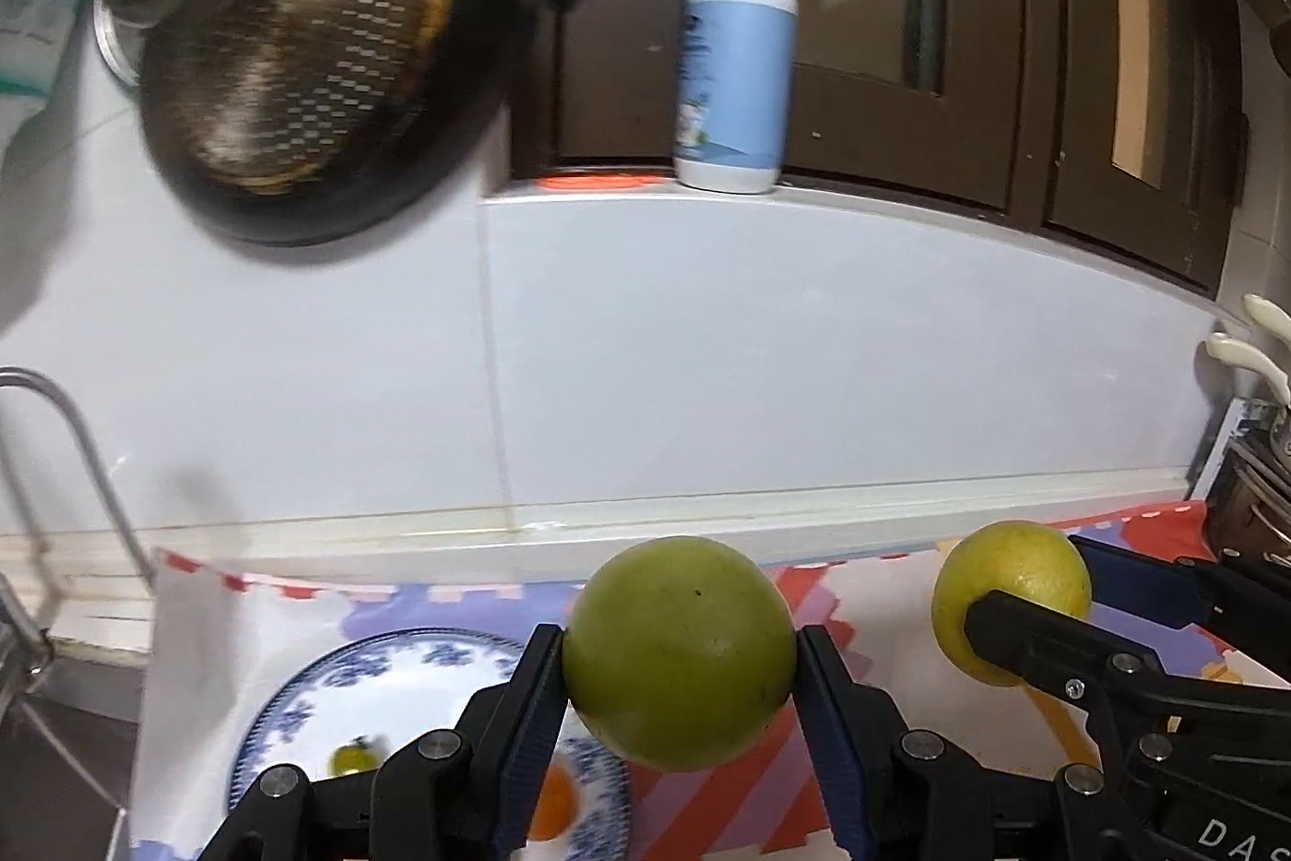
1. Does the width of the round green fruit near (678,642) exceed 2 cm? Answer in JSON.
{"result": true}
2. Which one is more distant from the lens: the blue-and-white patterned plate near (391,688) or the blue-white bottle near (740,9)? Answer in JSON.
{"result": "blue-and-white patterned plate"}
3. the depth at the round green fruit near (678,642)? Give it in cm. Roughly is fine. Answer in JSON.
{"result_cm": 10}
